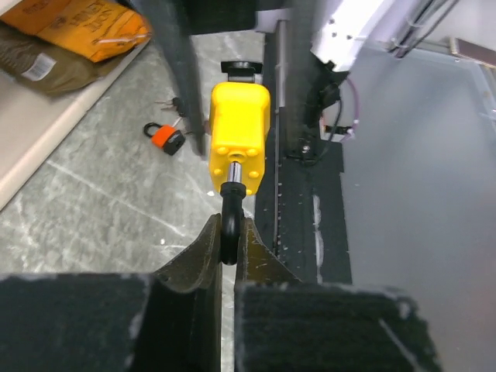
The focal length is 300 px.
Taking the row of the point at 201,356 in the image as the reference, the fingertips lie above it.
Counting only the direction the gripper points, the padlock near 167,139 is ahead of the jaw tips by 29.7 centimetres.
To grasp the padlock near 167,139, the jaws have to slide left.
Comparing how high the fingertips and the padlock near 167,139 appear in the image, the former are lower.
